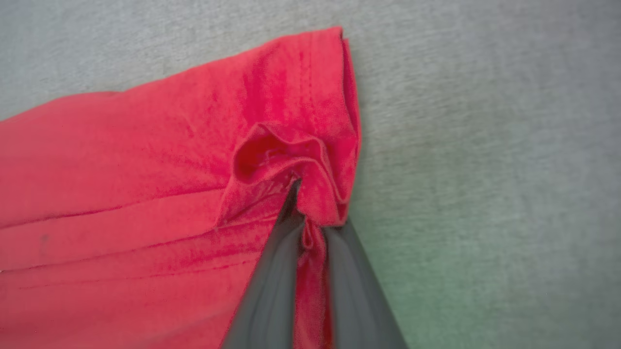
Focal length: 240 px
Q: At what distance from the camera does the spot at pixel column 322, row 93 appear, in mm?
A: 91 mm
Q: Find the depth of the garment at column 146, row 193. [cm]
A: 10.8 cm
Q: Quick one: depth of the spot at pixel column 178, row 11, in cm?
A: 11.7 cm
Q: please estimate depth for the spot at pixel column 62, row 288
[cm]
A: 11.9 cm
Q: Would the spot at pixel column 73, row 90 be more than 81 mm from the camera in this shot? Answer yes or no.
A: Yes
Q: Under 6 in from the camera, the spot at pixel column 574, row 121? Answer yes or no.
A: Yes
